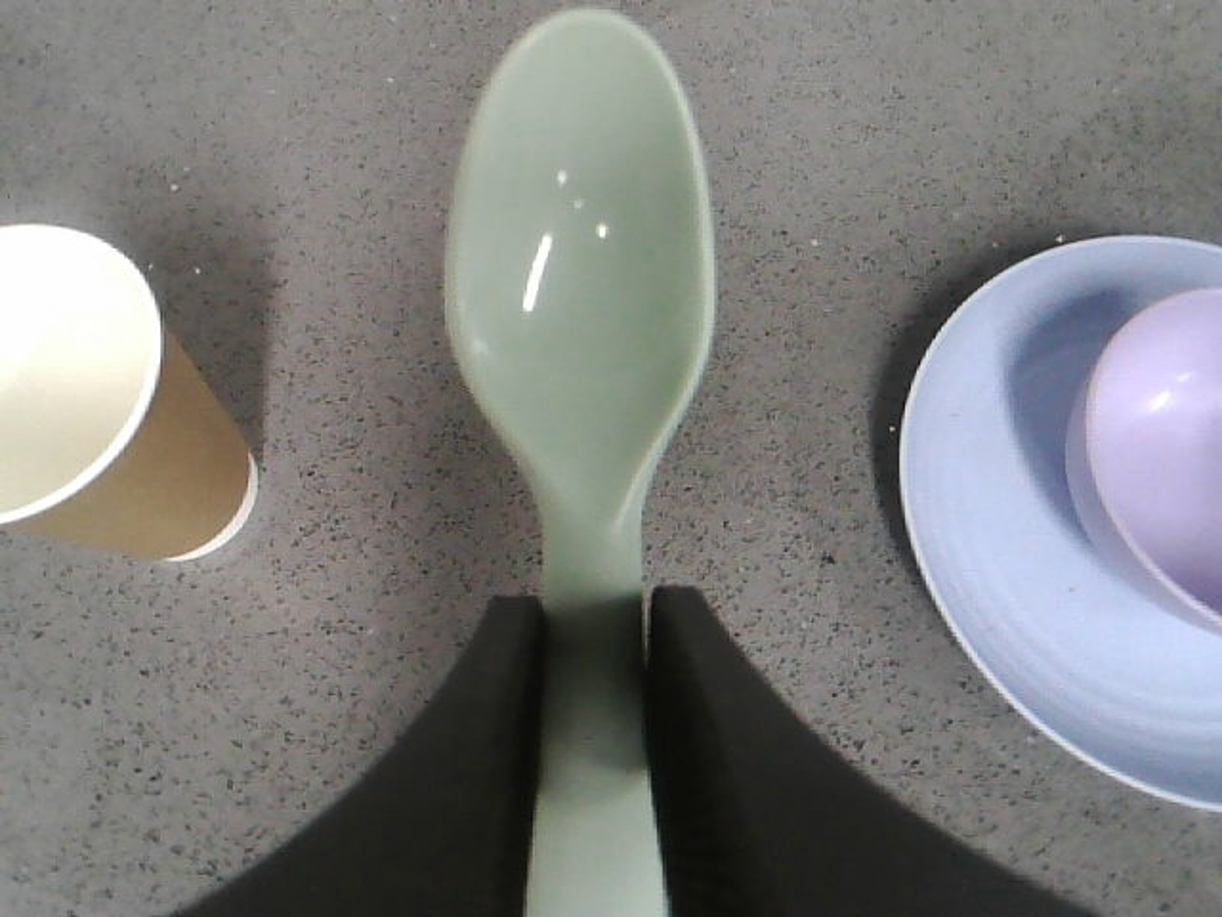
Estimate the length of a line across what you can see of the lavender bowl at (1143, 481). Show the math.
Physical size ≈ 10.0 cm
Edges: (1143, 310), (1143, 589)
Size in the image = 589 - 310 = 279 px
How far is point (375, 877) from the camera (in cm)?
6.2
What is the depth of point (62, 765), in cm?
34.7
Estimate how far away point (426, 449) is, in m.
0.39
